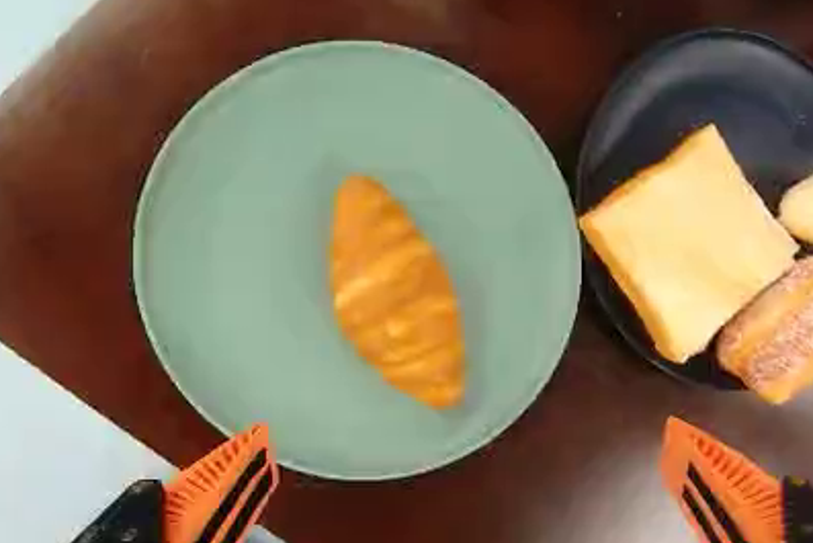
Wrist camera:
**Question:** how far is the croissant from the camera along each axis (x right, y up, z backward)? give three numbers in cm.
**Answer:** (-4.0, 1.6, -25.9)

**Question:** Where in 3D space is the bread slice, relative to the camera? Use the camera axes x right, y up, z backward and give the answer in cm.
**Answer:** (13.8, 4.9, -30.7)

